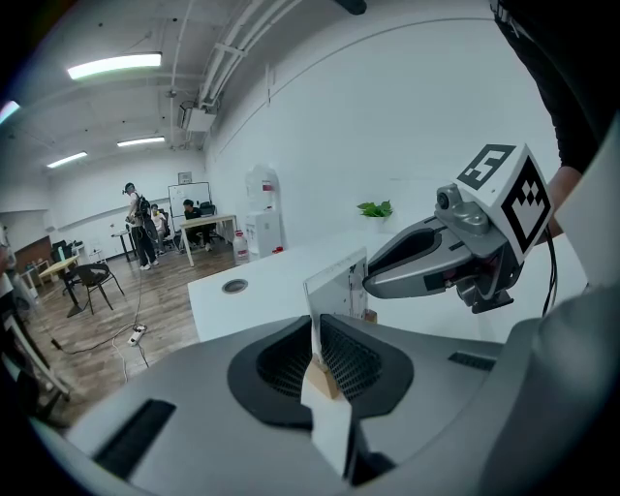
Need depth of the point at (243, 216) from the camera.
Approx. 206.4 centimetres.
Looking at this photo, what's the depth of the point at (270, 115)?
Approx. 118.4 centimetres.
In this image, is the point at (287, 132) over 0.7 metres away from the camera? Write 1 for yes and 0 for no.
1
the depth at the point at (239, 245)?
Approx. 192.6 centimetres.
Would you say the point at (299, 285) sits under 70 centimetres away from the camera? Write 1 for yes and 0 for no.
1
